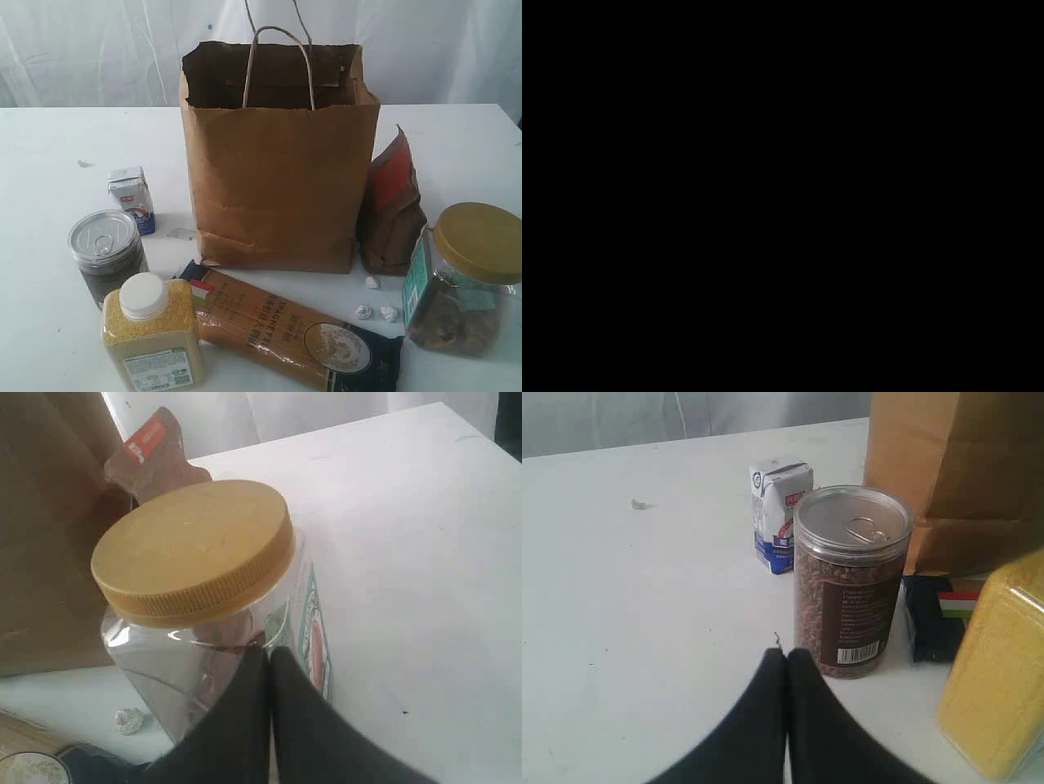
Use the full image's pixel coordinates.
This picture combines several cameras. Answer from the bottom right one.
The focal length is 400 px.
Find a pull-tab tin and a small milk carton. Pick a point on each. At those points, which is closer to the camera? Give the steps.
Pull-tab tin: at (853, 583), depth ≈ 24.0 cm
Small milk carton: at (779, 510), depth ≈ 35.2 cm
Comparison: 24.0 < 35.2
Closer to the camera: pull-tab tin
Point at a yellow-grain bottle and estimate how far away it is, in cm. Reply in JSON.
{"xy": [999, 670], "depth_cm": 20.5}
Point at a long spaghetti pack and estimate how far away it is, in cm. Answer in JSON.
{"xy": [934, 625], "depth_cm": 31.0}
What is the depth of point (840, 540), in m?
0.236
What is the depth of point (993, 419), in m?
0.277
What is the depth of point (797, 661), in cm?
10.5
